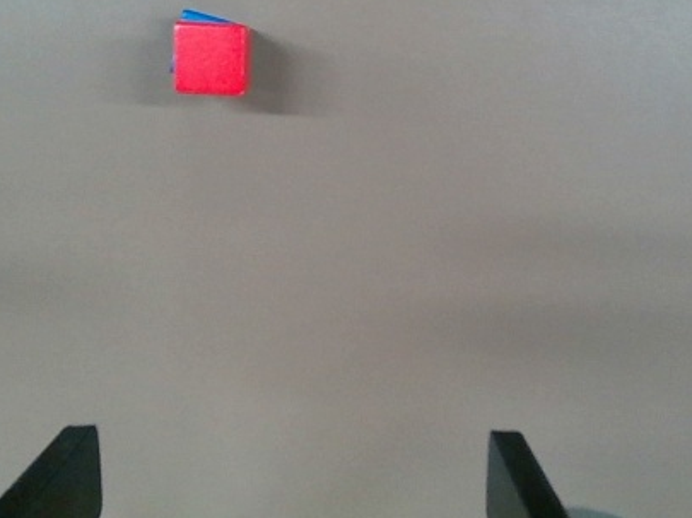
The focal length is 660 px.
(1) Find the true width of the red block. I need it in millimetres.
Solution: 54 mm
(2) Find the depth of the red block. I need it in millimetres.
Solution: 485 mm
